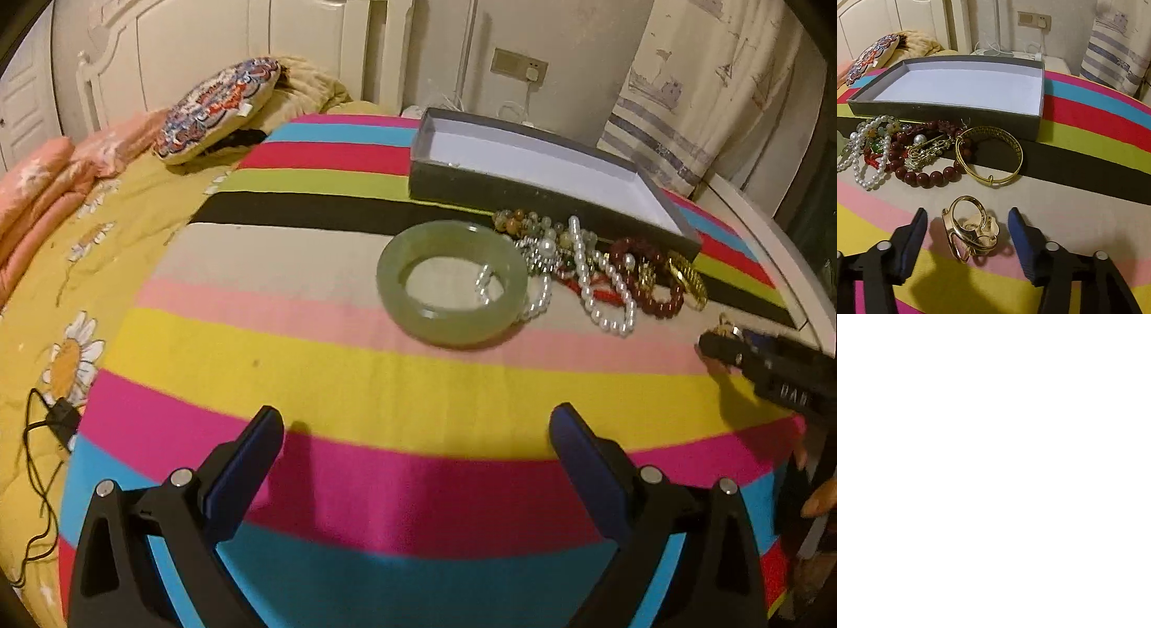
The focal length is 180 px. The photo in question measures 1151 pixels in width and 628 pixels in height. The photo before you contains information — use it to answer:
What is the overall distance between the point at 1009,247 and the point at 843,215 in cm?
15.4

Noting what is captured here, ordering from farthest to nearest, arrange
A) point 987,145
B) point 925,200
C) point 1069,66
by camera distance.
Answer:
point 1069,66, point 987,145, point 925,200

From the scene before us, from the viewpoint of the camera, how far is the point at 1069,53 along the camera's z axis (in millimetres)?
773

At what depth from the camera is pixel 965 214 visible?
0.123m

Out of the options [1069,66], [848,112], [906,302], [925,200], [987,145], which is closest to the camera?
[906,302]

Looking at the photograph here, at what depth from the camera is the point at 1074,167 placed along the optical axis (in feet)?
0.517

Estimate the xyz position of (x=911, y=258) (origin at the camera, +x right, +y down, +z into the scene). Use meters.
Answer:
(-0.038, 0.049, 0.067)

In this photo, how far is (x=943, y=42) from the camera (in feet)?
2.781

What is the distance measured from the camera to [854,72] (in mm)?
588

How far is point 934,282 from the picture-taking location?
0.091 meters

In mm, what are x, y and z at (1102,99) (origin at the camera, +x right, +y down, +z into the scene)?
(191, -101, 252)

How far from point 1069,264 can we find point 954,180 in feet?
0.366

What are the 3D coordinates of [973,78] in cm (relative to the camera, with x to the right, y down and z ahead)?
(-3.0, -13.0, 27.2)

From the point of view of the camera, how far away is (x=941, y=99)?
232 millimetres

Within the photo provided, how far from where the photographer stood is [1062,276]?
56 millimetres

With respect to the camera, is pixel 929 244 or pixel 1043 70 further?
pixel 1043 70

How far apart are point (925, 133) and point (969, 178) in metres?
0.071

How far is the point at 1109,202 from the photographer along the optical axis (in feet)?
0.437

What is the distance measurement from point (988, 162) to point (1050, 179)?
0.058 meters

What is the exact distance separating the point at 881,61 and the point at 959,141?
2.492 ft

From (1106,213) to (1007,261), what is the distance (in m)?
0.096

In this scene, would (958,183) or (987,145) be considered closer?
(958,183)
